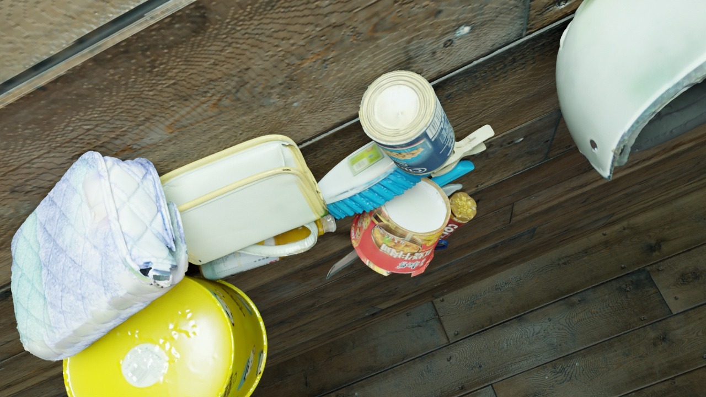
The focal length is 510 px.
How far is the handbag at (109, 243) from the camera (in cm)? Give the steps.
Endpoints: (86, 152), (86, 347)
Real span: about 17.8 cm
Apparent span = 347 - 152 = 195 px
Depth = focal length * real span / apparent span = 510 * 17.8 / 195 = 46.6 cm
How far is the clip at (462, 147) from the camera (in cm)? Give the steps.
Endpoints: (430, 172), (494, 134)
Real span: about 10.3 cm
Apparent span = sqrt((494 - 430)^2 + (172 - 134)^2) = 74 px
Depth = focal length * real span / apparent span = 510 * 10.3 / 74 = 71.0 cm
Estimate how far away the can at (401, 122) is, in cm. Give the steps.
Endpoints: (370, 84), (446, 161)
Real span: about 11.1 cm
Apparent span = sqrt((446 - 370)^2 + (161 - 84)^2) = 108 px
Depth = focal length * real span / apparent span = 510 * 11.1 / 108 = 52.4 cm
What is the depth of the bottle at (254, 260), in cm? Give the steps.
Endpoints: (203, 277), (335, 225)
Real span: about 19.3 cm
Apparent span = sqrt((335 - 203)^2 + (277 - 225)^2) = 142 px
Depth = focal length * real span / apparent span = 510 * 19.3 / 142 = 69.3 cm
